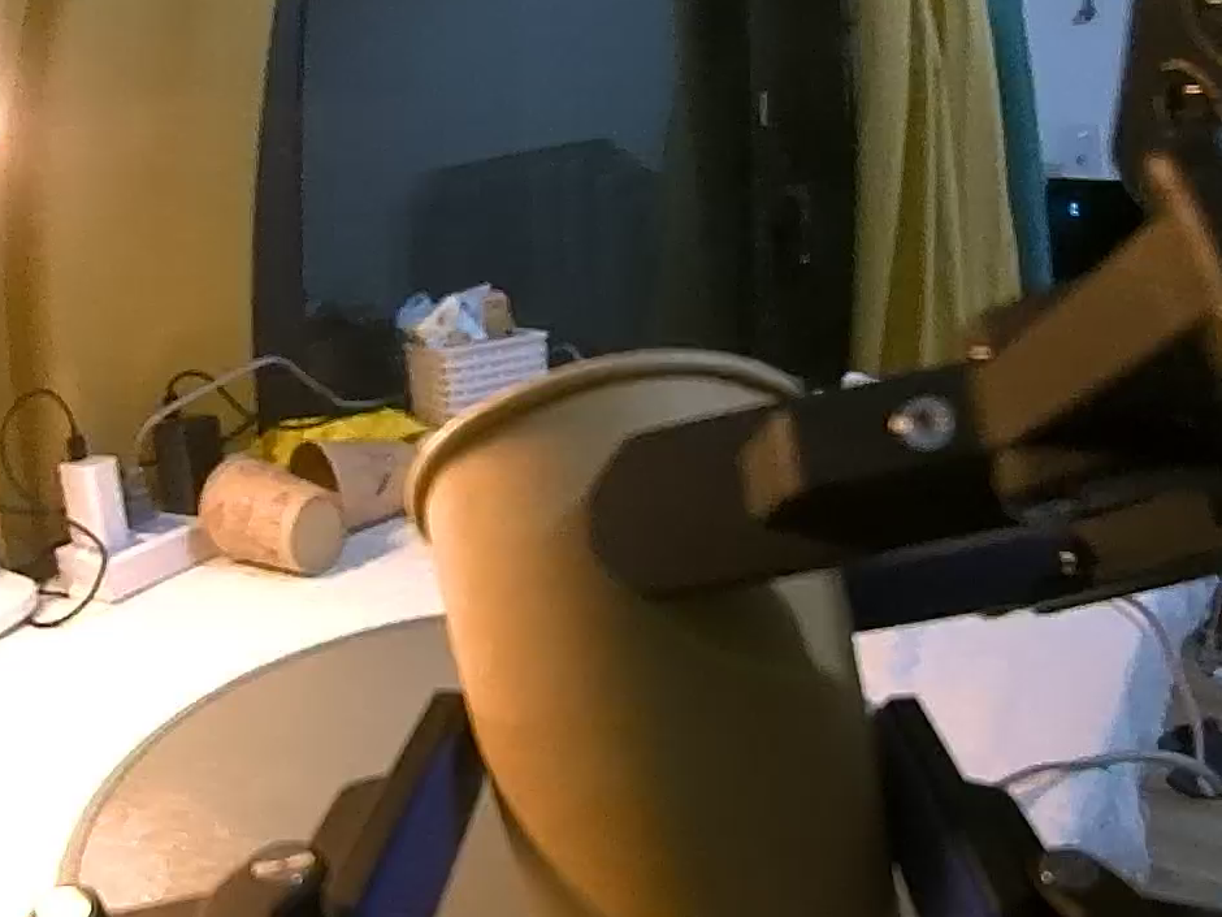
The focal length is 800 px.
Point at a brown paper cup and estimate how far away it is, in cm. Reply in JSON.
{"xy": [677, 755], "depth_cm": 8.7}
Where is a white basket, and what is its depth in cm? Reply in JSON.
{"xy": [447, 379], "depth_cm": 60.0}
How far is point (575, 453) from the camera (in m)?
0.097
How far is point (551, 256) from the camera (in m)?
0.960
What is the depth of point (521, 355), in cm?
63.5
